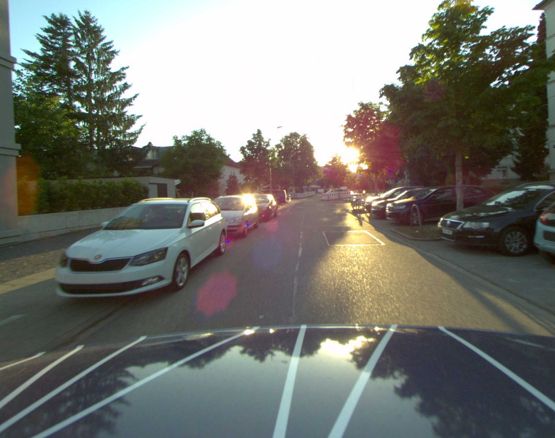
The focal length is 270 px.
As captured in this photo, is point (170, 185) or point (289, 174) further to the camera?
point (289, 174)

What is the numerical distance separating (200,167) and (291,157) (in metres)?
40.5

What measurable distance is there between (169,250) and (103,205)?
12.1 m

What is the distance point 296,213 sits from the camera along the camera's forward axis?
20.2 metres

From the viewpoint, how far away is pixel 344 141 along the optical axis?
16851 mm

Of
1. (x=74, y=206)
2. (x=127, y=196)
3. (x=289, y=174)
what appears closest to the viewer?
(x=74, y=206)

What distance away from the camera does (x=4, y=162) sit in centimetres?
943

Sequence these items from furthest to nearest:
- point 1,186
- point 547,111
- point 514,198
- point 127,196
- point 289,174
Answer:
point 289,174, point 547,111, point 127,196, point 1,186, point 514,198

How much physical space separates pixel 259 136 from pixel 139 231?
24.0 m

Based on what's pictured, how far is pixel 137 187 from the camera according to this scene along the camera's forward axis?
16769 millimetres

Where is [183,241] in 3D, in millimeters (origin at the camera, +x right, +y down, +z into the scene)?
(-1605, 380, 4954)

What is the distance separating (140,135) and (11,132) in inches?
924

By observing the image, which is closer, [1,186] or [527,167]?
[1,186]

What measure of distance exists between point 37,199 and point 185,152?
20.1 m

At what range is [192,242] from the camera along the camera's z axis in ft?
17.1

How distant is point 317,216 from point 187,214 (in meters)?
11.7

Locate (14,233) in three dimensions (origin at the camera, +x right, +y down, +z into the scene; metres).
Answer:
(-8.55, 0.42, 9.83)

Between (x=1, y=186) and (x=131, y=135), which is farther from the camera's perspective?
(x=131, y=135)

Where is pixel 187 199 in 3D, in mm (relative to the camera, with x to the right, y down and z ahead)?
(-7924, -1896, 24964)

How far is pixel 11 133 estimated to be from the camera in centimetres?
956

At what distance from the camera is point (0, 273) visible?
273 inches

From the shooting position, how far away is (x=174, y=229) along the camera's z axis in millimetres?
5761

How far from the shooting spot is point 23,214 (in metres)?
10.8
